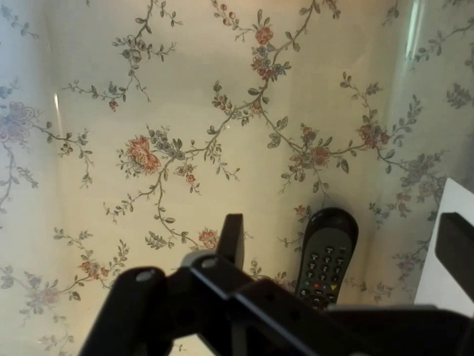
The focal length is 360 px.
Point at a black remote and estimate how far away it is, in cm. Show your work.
Pixel: (331, 235)
Endpoints: (302, 250), (347, 265)
Size in the image = sqrt((347 - 302)**2 + (265 - 250)**2) = 47 px
Actual size ~ 4.6 cm
Depth = focal length * actual size / size in the image = 360 * 4.6 / 47 = 35.2 cm
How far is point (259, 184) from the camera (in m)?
0.362
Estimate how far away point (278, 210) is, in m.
0.370
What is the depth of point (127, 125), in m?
0.346
